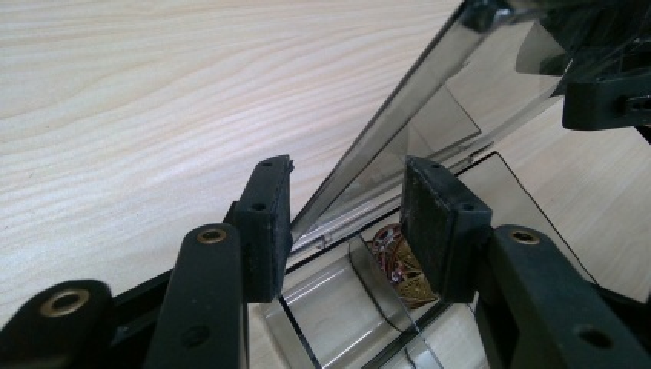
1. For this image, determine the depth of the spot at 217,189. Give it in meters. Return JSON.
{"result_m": 0.195}
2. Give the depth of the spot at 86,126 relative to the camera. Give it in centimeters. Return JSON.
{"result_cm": 18.4}
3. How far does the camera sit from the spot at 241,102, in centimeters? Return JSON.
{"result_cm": 22.8}
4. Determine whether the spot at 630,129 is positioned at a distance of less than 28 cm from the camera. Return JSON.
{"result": false}
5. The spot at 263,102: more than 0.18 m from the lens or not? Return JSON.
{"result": true}
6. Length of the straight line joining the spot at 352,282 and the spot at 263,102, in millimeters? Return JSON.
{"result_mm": 135}
